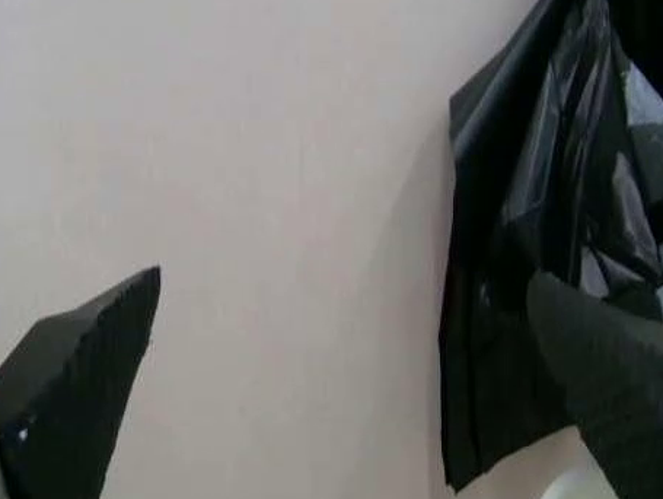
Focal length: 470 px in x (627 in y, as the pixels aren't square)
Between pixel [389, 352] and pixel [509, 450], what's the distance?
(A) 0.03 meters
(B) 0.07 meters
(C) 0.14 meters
C
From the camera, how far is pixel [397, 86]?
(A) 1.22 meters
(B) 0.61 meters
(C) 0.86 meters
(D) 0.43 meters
D
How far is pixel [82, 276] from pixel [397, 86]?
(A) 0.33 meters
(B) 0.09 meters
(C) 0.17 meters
A
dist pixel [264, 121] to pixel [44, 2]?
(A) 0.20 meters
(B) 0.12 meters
A
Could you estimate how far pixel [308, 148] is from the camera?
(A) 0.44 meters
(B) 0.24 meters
A
